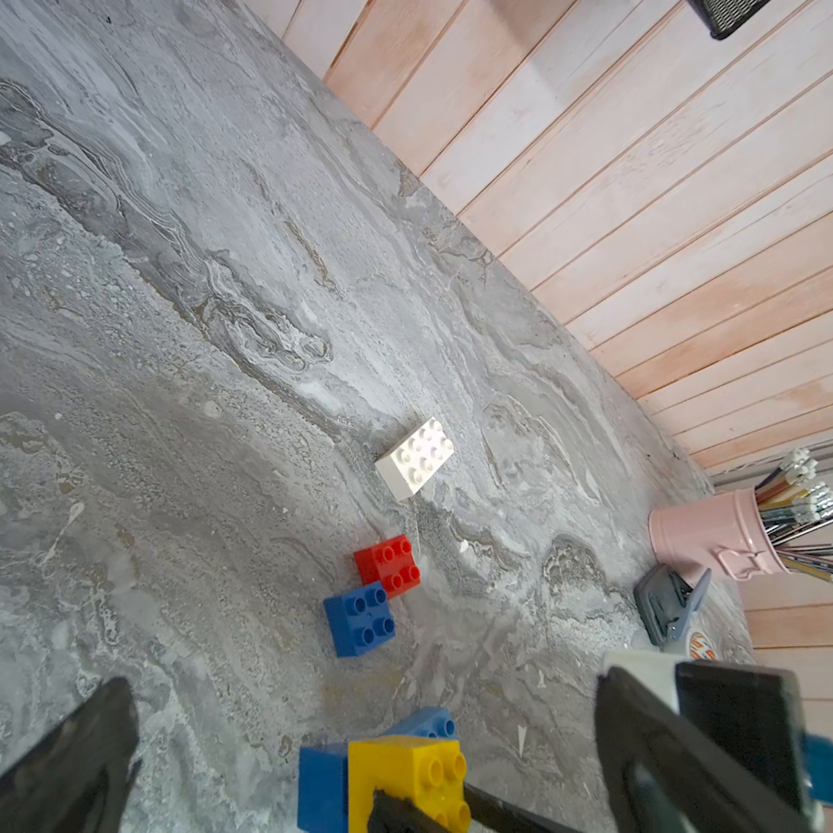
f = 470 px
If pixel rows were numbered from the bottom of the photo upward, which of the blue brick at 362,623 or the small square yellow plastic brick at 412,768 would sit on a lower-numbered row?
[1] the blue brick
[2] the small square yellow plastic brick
[2] the small square yellow plastic brick
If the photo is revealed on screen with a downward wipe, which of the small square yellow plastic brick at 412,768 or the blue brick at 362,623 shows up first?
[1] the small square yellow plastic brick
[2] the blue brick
[2] the blue brick
